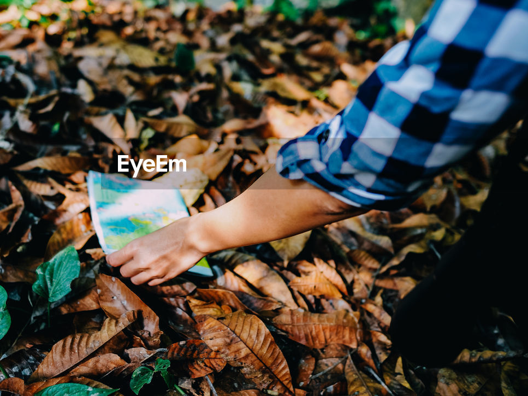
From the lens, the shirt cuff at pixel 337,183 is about 13.9in away.
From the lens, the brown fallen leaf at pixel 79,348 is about 17.7in away.
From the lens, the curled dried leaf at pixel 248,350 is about 18.5in away.
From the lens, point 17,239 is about 21.9in away.
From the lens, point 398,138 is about 12.6in away.
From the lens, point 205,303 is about 20.7in away.
